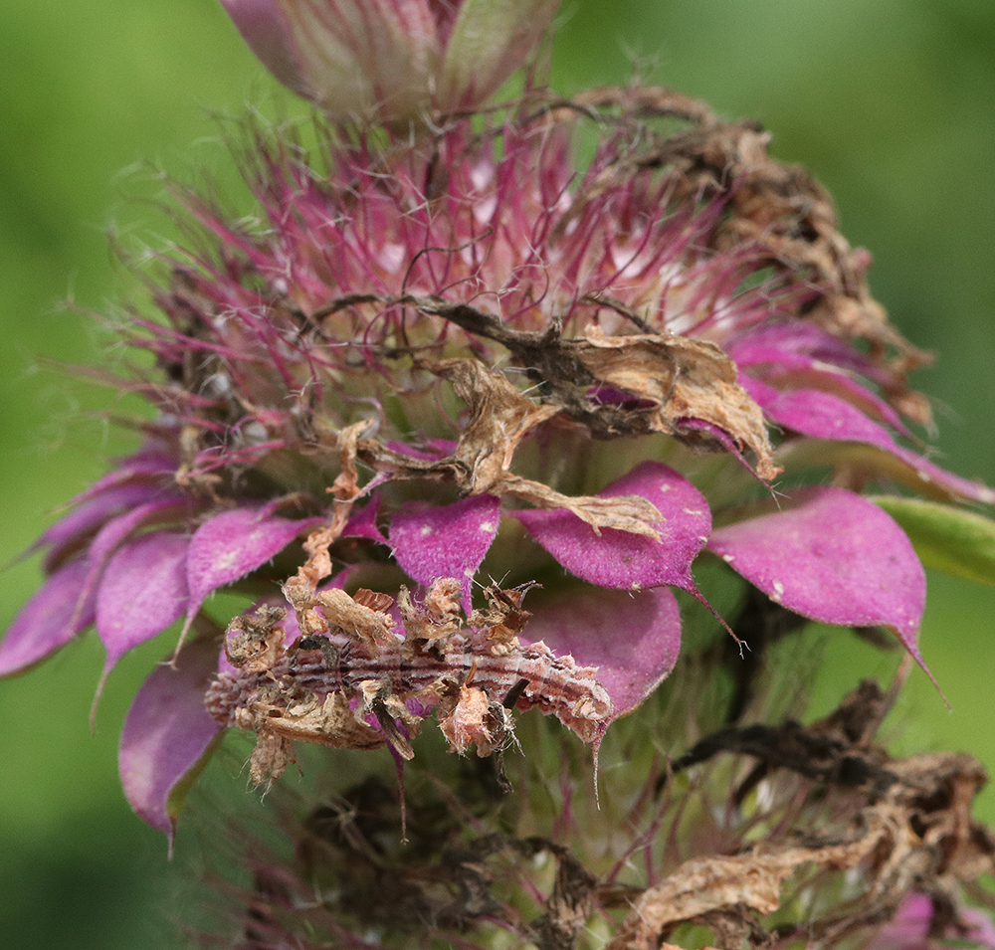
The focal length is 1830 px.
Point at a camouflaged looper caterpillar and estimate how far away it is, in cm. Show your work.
Position in the image: (397, 676)
Opposite edges: (209, 688), (594, 670)
Span in the image = √((594 - 209)² + (688 - 670)²) = 385 px
Physical span ≈ 1.4 cm
Depth = focal length · physical span / span in the image = 1830 · 1.4 / 385 = 6.7 cm
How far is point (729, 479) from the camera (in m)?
0.079
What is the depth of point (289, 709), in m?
0.067
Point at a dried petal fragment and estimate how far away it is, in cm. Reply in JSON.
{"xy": [681, 385], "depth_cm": 7.1}
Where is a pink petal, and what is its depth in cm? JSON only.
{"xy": [832, 562], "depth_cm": 7.1}
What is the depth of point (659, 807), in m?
0.079
